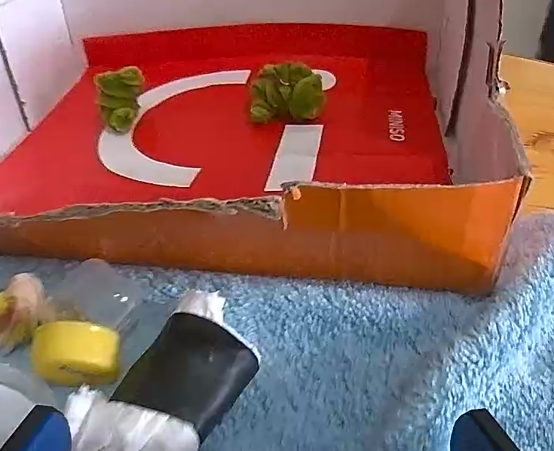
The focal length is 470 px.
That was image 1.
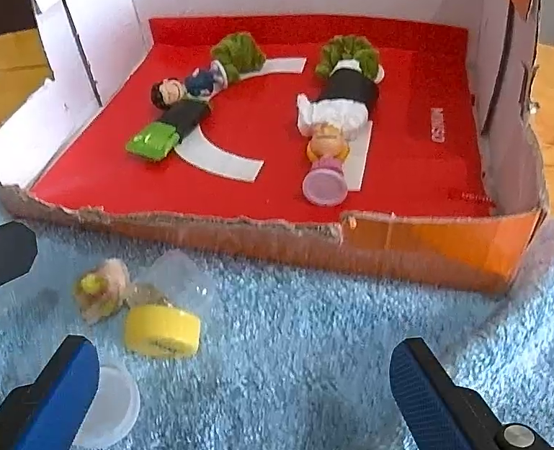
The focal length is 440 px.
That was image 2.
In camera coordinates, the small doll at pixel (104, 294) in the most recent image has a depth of 17.5 cm.
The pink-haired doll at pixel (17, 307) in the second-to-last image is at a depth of 14.3 cm.
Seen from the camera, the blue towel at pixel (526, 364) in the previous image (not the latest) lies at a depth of 13.6 cm.
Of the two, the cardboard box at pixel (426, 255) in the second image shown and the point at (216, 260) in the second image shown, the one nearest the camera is the cardboard box at pixel (426, 255) in the second image shown.
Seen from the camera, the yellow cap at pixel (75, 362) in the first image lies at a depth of 12.5 cm.
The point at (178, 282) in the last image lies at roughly 17.4 cm from the camera.
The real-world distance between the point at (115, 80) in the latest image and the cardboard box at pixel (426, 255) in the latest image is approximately 27.0 cm.
